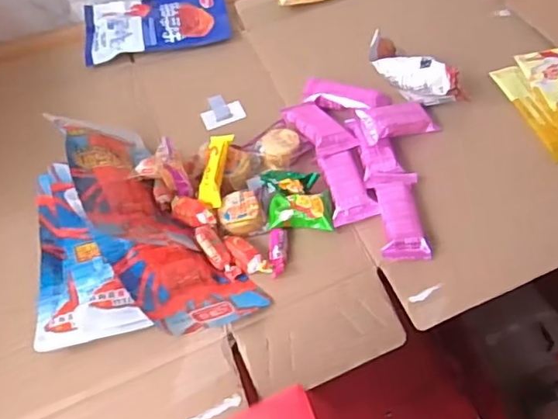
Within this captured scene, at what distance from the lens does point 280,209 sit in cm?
54.0

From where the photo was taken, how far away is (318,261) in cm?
52.3

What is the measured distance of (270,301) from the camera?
19.83 inches

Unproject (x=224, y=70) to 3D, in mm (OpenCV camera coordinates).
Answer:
(-62, -170, 714)

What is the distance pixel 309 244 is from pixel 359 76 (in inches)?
9.24

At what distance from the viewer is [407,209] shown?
1.671 feet

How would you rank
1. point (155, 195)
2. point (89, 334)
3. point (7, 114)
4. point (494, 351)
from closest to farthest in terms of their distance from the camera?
point (89, 334) < point (155, 195) < point (7, 114) < point (494, 351)

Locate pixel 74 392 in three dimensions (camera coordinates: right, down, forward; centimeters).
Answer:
(-15.9, 14.7, 48.8)

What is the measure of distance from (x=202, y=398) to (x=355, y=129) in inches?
11.55

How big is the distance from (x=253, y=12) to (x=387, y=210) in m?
0.388

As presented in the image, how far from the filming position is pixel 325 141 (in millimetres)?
571

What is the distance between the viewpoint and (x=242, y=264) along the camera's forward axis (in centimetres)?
52.4

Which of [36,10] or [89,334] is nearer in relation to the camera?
[89,334]

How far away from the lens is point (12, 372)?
511 mm

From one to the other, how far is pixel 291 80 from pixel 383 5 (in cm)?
18.2

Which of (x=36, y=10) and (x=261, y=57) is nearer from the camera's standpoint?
(x=261, y=57)

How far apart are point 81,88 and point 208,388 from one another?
416 millimetres

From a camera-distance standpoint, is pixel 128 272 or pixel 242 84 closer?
pixel 128 272

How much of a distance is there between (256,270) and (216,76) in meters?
0.291

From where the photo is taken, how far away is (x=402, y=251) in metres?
0.493

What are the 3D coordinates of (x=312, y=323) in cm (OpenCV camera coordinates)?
(3.2, 9.9, 49.3)

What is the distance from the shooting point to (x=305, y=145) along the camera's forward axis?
23.34 inches

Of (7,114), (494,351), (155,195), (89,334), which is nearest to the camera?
(89,334)
